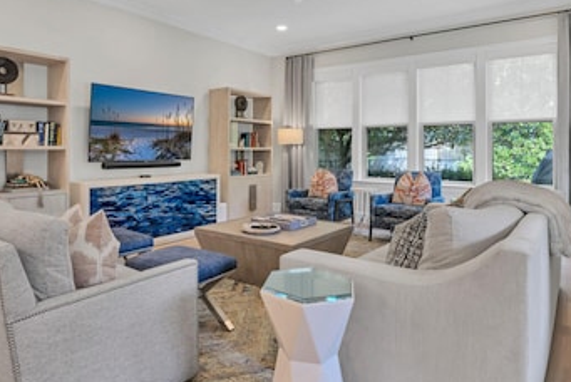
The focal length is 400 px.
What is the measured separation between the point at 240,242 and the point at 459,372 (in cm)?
182

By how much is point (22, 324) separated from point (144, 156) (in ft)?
11.7

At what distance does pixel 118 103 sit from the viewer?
4.20m

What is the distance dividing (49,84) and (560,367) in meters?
4.36

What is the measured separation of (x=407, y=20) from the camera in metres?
5.07

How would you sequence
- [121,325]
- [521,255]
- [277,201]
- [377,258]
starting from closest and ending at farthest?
[521,255] → [121,325] → [377,258] → [277,201]

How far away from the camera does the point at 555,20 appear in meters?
4.55

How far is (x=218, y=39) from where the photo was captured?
5518 millimetres

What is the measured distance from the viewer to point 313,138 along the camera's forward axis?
6306 millimetres

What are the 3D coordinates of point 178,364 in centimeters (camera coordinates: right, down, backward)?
(-48, 74, -179)

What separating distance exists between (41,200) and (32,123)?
0.71 metres

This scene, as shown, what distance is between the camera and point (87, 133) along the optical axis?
13.2ft

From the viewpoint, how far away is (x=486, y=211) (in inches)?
68.6

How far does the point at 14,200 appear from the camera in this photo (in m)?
3.22

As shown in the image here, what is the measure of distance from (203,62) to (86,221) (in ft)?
13.6

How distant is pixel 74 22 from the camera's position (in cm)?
382

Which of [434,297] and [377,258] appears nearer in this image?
[434,297]

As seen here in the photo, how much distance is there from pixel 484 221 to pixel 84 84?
12.8 feet

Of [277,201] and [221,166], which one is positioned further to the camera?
[277,201]

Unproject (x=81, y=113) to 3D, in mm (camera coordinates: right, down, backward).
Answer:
(-2135, -825, -3989)

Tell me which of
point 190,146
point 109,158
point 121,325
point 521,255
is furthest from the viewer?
point 190,146

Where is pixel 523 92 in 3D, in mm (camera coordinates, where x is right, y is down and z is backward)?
(2773, -1186, -4845)

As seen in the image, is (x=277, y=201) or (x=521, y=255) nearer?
(x=521, y=255)
